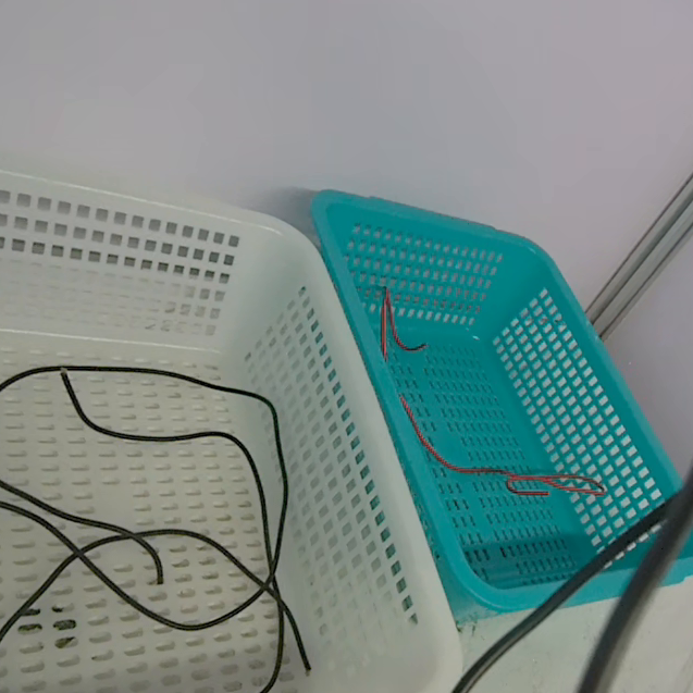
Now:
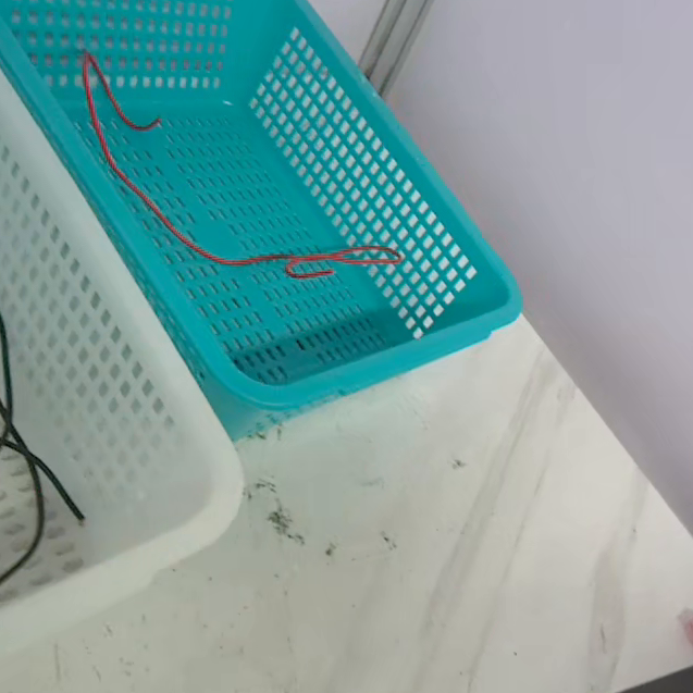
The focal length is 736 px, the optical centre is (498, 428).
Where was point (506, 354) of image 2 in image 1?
[685, 600]
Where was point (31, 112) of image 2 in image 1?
[352, 334]
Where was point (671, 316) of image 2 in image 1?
out of view
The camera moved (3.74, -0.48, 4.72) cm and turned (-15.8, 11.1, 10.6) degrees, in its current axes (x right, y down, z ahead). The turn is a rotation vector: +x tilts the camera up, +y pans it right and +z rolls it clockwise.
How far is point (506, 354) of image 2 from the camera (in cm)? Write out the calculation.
Same point in image 1: (685, 600)
Lens distortion: small, but non-square pixels can throw off triangulation
Depth by eye ~ 68.5 cm
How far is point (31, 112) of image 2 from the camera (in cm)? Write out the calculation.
Same point in image 1: (352, 334)
Lens distortion: small, but non-square pixels can throw off triangulation
Depth by eye ~ 39.6 cm
